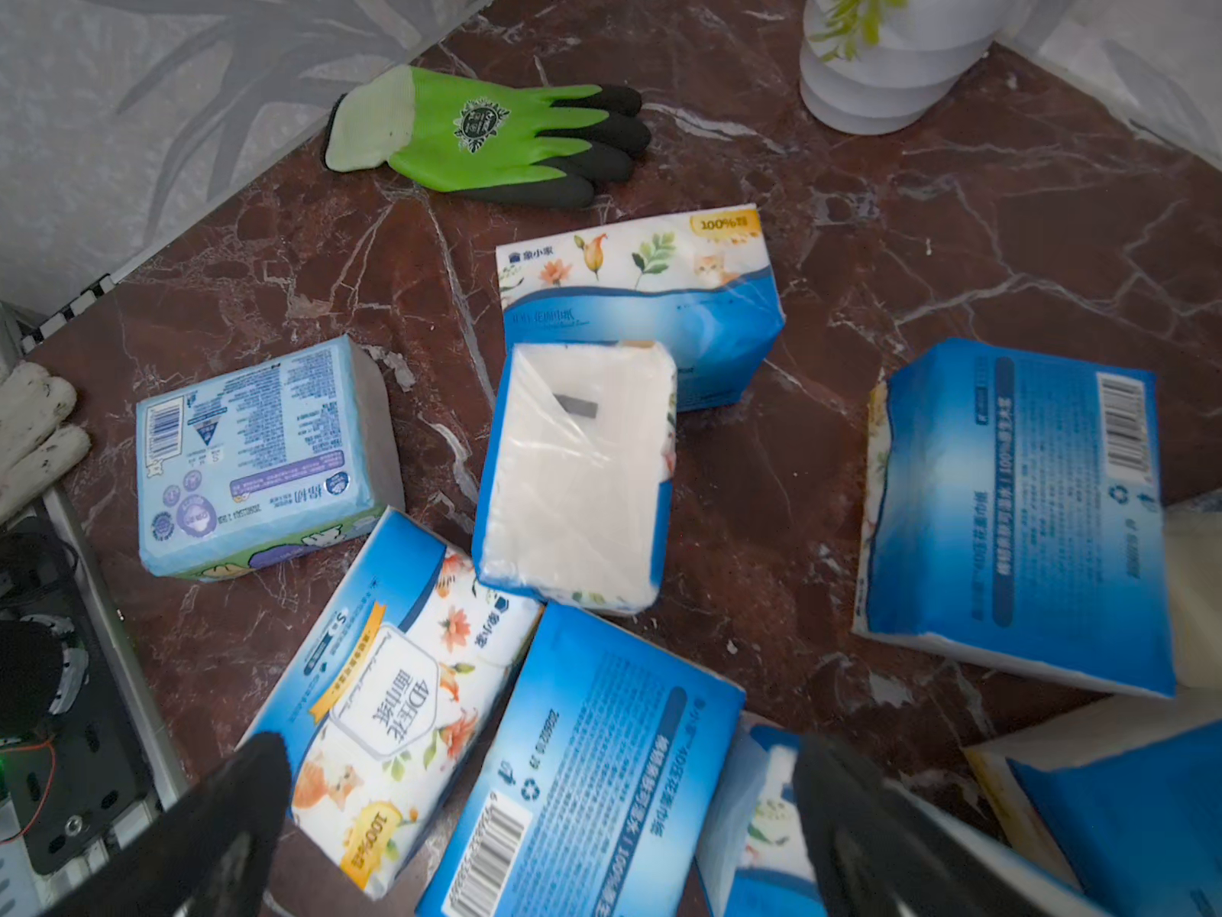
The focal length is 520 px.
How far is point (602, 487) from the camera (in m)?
0.18
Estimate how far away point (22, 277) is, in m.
0.44
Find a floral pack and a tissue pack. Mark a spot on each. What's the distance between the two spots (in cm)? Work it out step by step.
Floral pack: pixel (379, 704), depth ≈ 22.6 cm
Tissue pack: pixel (266, 450), depth ≈ 28.3 cm
Gap across the image ≈ 13.2 cm
Depth gap = 28.3 - 22.6 = 5.7 cm
Straight-line distance = √(gap across the image² + depth gap²) = √(13.2² + 5.7²) = 14.4 cm
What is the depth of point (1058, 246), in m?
0.32
